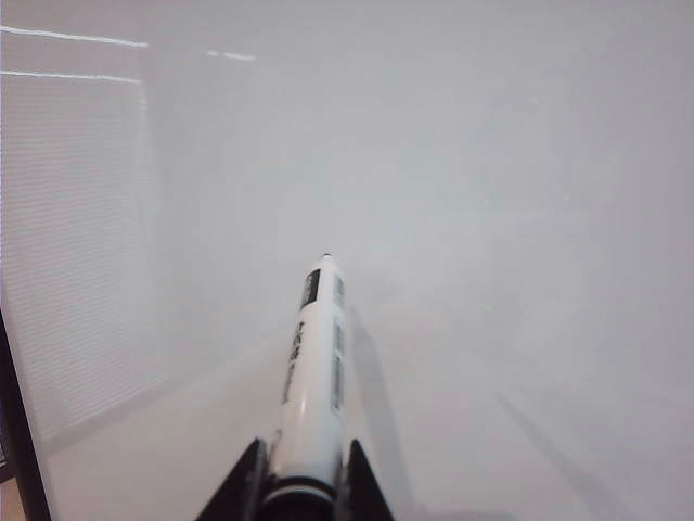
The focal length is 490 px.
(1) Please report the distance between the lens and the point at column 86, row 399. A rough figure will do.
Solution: Around 47 centimetres
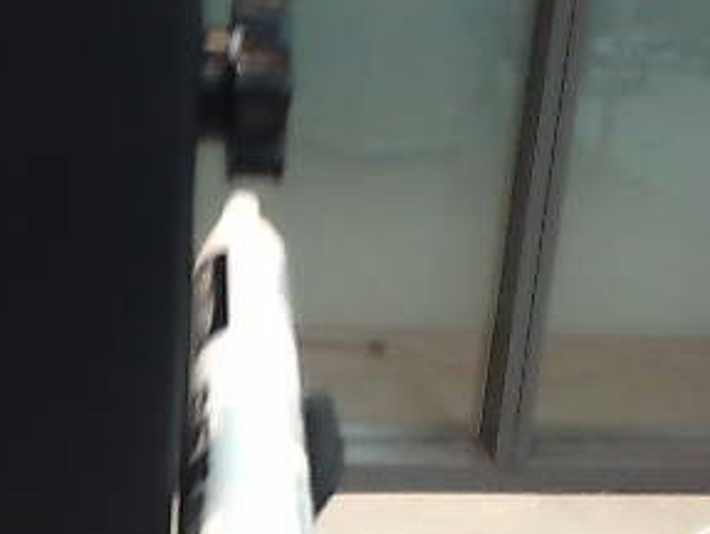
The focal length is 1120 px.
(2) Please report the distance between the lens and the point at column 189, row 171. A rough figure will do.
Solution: Around 12 centimetres
